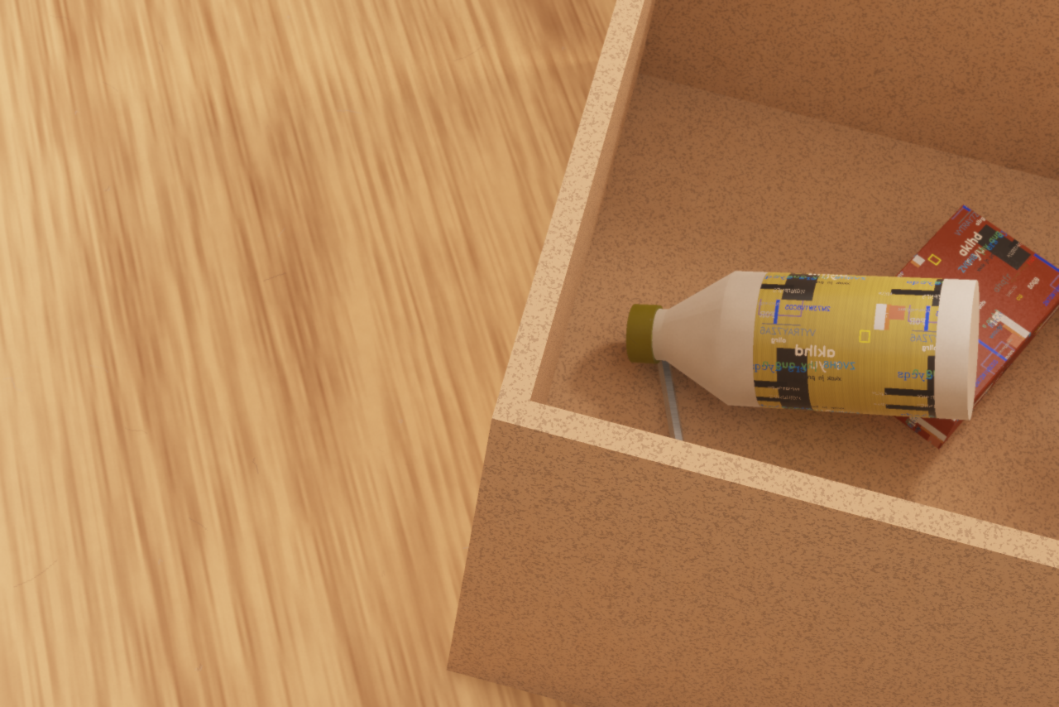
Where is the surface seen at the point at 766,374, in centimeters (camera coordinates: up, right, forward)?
(-1.0, 11.4, 83.3)

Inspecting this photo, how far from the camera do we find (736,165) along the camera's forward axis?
977 millimetres

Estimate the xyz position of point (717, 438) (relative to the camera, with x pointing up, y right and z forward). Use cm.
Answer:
(-4.3, 9.5, 87.4)

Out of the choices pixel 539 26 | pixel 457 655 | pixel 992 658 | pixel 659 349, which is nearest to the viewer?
pixel 992 658

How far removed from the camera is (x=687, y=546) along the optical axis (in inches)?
25.61

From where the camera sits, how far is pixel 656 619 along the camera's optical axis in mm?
704

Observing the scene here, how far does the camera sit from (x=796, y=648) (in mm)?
695

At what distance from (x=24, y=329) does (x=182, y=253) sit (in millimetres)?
90

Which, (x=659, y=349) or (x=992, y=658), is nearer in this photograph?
(x=992, y=658)

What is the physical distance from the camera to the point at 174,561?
0.807 meters

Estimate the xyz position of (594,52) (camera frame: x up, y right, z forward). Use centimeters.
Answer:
(17.6, 3.8, 101.7)

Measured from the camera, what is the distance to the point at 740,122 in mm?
996

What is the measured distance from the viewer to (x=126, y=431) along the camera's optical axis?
33.14 inches

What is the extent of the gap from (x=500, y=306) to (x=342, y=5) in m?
0.229

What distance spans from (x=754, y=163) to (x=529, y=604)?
0.358 m

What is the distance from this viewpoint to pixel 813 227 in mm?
958

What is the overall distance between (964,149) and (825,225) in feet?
0.341

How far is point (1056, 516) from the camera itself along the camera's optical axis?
871 mm

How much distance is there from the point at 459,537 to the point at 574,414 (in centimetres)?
23.1

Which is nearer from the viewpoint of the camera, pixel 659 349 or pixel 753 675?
pixel 753 675

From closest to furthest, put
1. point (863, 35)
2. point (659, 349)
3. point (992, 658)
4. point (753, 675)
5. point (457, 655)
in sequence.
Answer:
point (992, 658) < point (753, 675) < point (457, 655) < point (659, 349) < point (863, 35)

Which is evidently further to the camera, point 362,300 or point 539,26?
point 539,26

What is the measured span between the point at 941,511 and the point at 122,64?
0.563m
